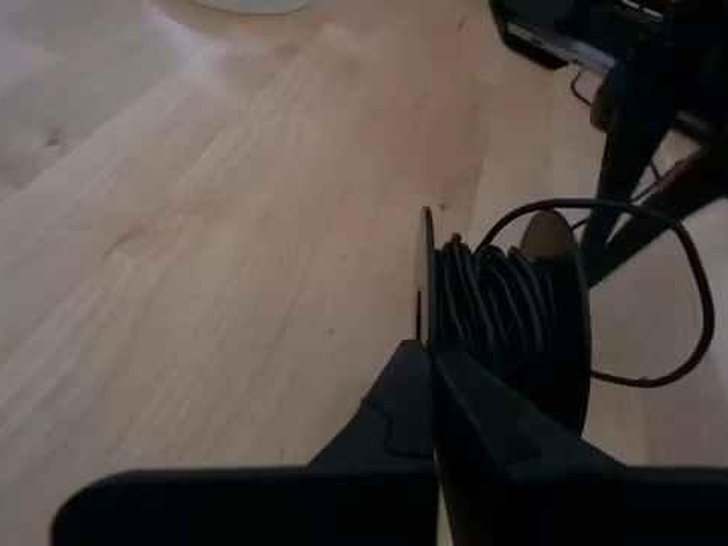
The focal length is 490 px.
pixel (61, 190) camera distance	8 in
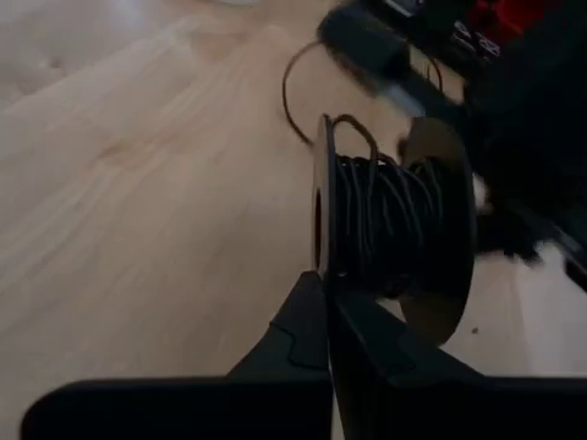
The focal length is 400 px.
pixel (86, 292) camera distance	6 in
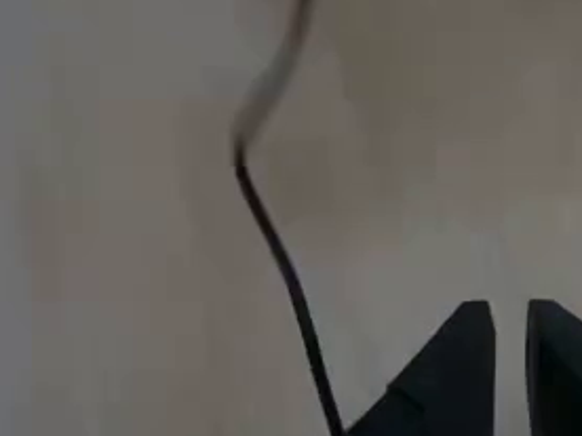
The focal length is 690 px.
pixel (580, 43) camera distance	6 in
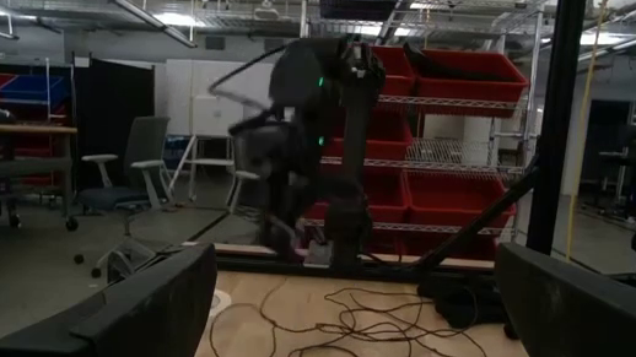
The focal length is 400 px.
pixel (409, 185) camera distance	85 in
